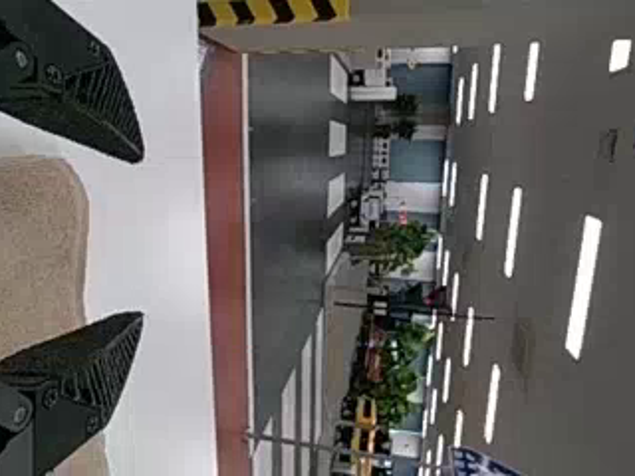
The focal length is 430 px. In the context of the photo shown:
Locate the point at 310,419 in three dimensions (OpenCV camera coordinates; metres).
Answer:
(-0.107, 2.624, 6.203)

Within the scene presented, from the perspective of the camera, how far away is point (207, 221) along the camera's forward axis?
2623 millimetres

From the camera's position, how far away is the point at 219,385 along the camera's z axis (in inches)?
119.16

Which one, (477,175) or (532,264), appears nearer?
(532,264)

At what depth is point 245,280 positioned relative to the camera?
130.52 inches

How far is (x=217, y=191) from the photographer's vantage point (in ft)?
8.977

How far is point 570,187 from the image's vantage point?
14.062ft

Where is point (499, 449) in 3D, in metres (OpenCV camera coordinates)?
(2.590, 3.026, 6.225)

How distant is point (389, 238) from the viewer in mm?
9452

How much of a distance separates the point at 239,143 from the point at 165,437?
269.4 centimetres

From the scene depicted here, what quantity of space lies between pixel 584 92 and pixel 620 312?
6.985ft

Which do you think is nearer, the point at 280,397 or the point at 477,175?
the point at 280,397

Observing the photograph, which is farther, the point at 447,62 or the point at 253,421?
the point at 447,62

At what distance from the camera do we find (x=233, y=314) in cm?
314.8

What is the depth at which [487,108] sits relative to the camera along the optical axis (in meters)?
8.453

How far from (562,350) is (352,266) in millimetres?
5361

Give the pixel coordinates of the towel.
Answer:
(12,246)

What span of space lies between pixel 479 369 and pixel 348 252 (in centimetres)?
322.5
